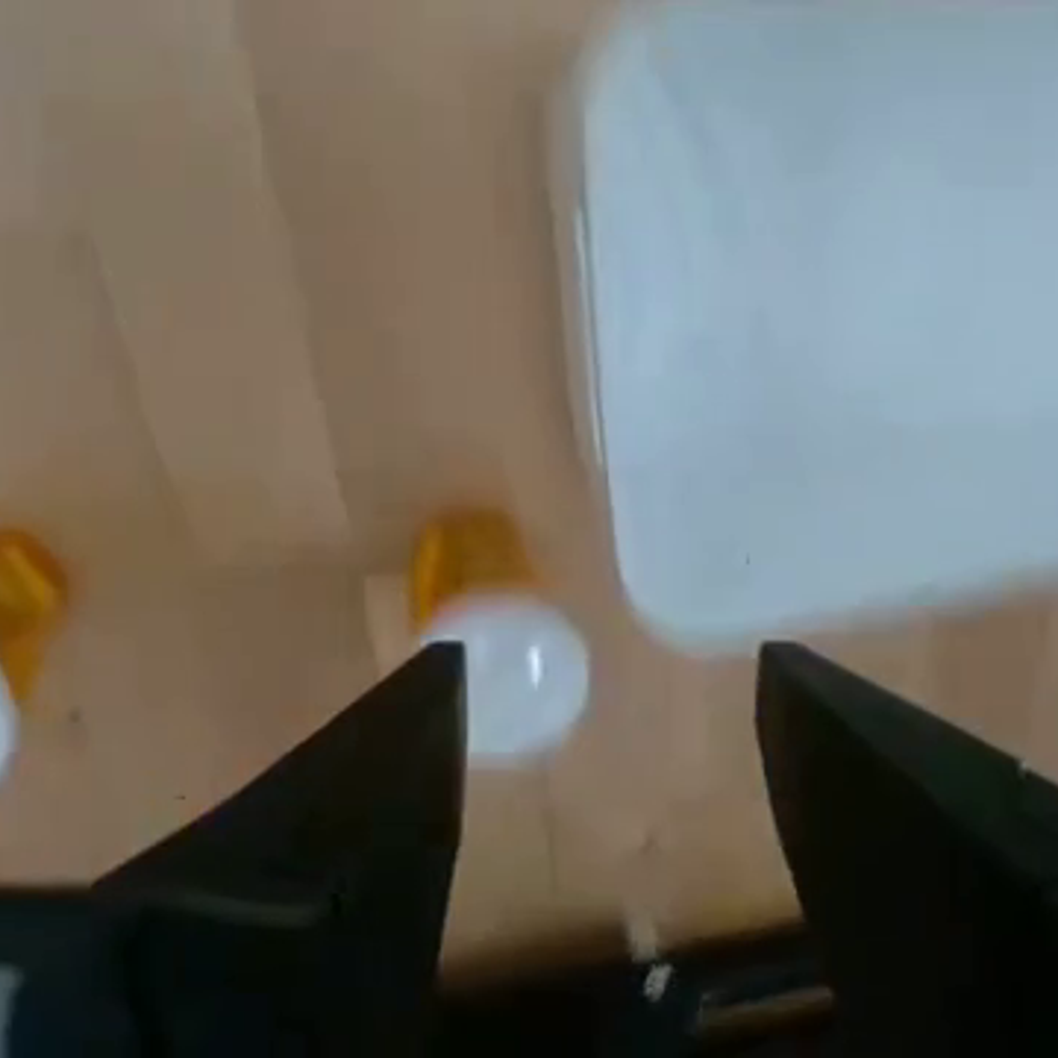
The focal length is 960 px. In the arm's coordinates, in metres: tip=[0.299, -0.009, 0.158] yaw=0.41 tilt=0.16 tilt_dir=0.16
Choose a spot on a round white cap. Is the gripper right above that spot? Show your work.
Round white cap: at (530, 674)
Going straight down, the gripper lands at: (454, 356)
Offset right in the picture ≈ 0.011 m
Offset up in the picture ≈ -0.063 m
Picture right, in the arm's axes = (cos(yaw), sin(yaw)) = (cos(0.41), sin(0.41)) = (0.917, 0.399)
Picture up, in the arm's axes = (-sin(yaw), cos(yaw)) = (-0.399, 0.917)
Move = offset right × picture right + offset up × picture up = 0.011 × (0.917, 0.399) + (-0.063) × (-0.399, 0.917) = (0.035, -0.053) m
New position = tip + move = (0.299, -0.009) + (0.035, -0.053) = (0.334, -0.062) m
Length of the move = √(0.035² + (-0.053)²) = 0.064 m
Lined up (within 0.02 m)? 0.064 ≥ 0.02, so no
